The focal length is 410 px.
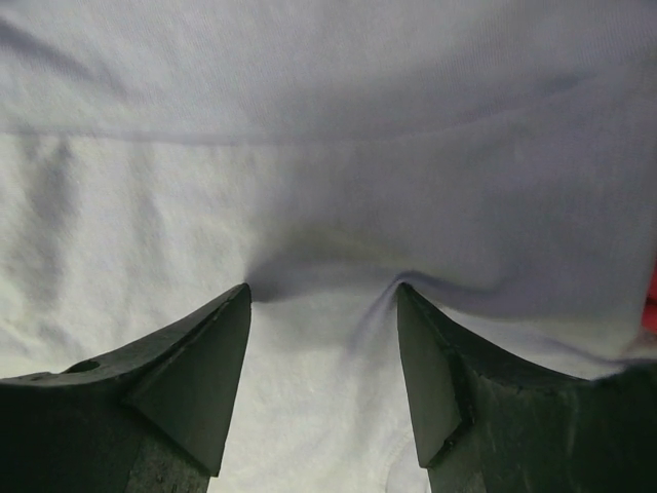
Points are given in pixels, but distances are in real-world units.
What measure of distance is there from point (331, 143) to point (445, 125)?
0.111ft

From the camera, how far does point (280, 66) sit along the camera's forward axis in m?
0.112

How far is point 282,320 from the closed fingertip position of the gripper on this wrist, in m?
0.022

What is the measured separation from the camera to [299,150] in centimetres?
12.4

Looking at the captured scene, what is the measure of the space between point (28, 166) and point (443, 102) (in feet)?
0.443

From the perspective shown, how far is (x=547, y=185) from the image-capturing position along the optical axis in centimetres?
12.5

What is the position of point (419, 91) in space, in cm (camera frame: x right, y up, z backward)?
(2.3, 4.3, -11.3)

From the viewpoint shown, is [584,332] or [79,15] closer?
[79,15]

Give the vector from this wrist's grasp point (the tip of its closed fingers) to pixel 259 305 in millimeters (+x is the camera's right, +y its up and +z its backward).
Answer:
(-25, -5, -7)

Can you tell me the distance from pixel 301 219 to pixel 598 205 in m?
0.094

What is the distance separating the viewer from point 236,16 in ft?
0.349

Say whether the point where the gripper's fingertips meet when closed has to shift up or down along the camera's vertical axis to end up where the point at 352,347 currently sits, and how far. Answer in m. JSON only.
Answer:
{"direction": "down", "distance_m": 0.023}

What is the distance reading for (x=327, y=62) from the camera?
0.111 m

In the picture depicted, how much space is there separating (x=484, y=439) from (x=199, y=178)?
109mm

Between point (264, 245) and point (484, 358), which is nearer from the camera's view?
point (484, 358)

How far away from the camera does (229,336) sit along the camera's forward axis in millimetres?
120

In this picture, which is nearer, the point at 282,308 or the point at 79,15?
the point at 79,15

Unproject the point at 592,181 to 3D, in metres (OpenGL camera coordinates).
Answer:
(0.078, 0.019, -0.121)

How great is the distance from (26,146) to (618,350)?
0.718 feet

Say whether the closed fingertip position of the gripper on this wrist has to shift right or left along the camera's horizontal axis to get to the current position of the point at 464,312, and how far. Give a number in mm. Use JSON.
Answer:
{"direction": "right", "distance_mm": 53}

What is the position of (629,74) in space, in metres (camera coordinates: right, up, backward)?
(0.079, 0.046, -0.107)

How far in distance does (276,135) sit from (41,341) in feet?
0.473

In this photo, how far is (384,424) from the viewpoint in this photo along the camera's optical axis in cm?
18.7

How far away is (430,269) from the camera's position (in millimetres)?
143

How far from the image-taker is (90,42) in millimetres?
112

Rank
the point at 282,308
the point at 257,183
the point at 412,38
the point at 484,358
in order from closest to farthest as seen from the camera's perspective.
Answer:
the point at 484,358, the point at 412,38, the point at 257,183, the point at 282,308

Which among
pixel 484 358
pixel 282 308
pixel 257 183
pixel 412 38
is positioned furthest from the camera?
pixel 282 308
